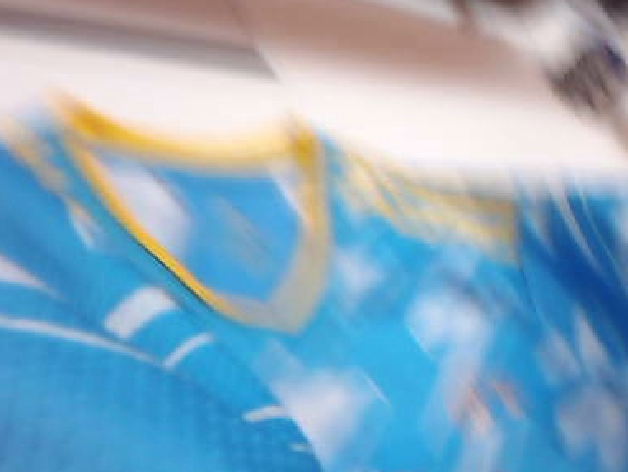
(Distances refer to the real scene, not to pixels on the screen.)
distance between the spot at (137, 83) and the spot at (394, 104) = 8.0 in
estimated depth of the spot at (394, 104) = 21.3 in
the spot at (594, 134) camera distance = 29.0 in
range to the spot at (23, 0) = 15.8 in
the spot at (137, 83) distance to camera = 15.8 in
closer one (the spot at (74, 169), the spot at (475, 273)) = the spot at (74, 169)
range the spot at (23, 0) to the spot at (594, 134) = 21.3 in
